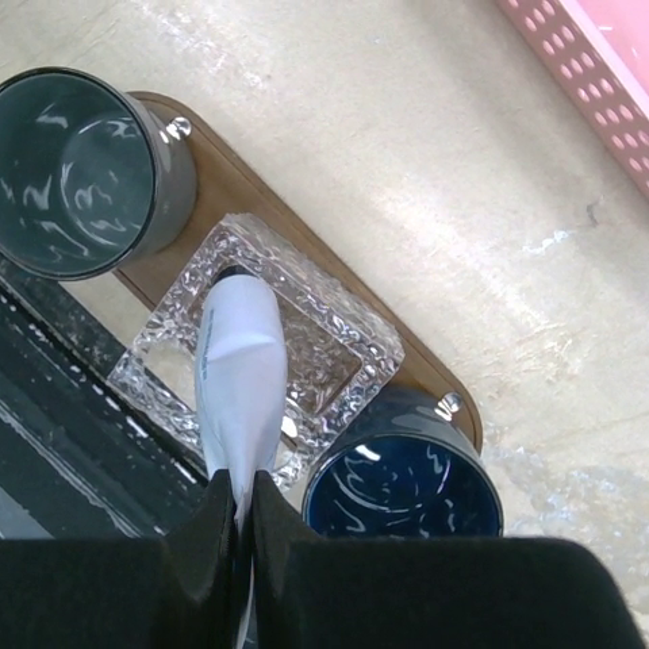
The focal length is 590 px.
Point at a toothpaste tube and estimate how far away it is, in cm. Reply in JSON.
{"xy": [238, 365], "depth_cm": 17.5}
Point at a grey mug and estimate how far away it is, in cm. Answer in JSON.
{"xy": [62, 169], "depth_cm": 32.8}
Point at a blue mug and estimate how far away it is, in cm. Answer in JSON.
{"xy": [400, 494], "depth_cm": 33.2}
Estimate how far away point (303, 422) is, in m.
0.268
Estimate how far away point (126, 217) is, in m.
0.329
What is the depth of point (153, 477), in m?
0.404
